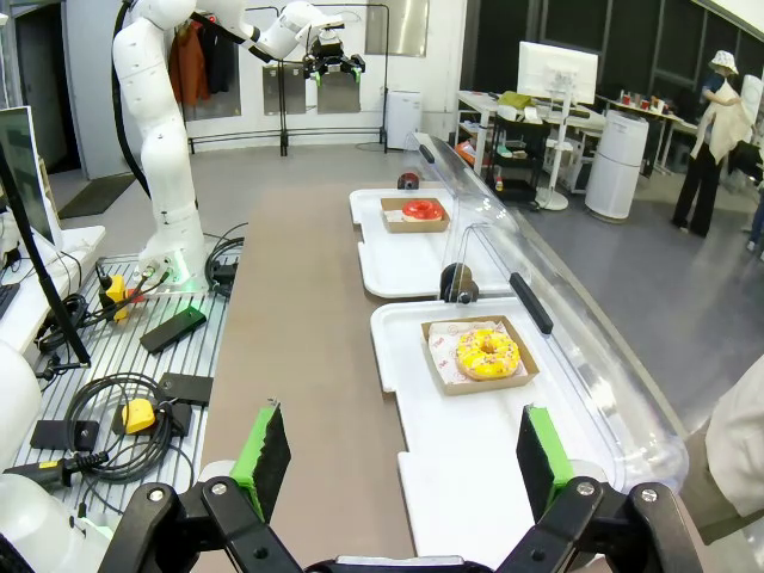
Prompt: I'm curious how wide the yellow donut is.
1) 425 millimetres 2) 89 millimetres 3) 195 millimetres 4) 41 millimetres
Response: 2) 89 millimetres

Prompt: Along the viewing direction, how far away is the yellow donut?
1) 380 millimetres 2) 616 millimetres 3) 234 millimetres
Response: 2) 616 millimetres

